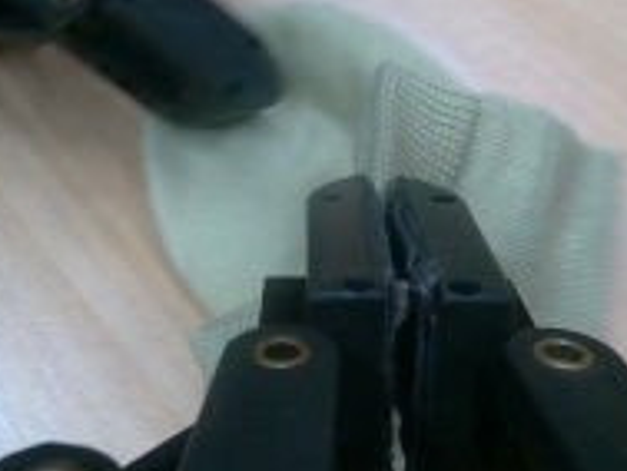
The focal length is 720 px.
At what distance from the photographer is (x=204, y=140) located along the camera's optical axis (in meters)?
0.163

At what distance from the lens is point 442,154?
13.1 centimetres

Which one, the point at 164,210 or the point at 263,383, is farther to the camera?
the point at 164,210

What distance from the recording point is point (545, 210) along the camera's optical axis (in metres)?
0.143

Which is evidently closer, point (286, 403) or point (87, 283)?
point (286, 403)

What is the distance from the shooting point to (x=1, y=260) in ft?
0.514

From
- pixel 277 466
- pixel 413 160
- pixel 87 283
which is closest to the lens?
pixel 277 466

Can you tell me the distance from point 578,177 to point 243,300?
0.252 feet

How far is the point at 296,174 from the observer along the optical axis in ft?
0.524

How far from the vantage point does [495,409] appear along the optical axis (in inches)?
2.99

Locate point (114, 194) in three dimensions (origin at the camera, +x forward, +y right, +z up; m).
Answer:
(0.162, -0.045, 0.009)

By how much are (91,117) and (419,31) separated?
8.2 centimetres

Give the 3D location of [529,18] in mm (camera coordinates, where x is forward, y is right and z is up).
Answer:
(177, 53, 54)

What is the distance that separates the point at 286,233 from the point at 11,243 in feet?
0.201

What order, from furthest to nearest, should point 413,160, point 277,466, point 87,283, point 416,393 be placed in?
point 87,283, point 413,160, point 416,393, point 277,466

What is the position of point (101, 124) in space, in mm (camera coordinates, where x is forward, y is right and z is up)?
(169, -50, 26)

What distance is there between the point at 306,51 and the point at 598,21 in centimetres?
7.4

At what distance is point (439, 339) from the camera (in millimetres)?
77

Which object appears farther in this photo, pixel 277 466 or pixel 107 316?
pixel 107 316

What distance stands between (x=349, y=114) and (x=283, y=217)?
2.8 centimetres

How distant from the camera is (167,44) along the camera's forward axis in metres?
0.135

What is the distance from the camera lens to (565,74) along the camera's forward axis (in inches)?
6.72

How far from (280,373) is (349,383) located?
0.54 inches
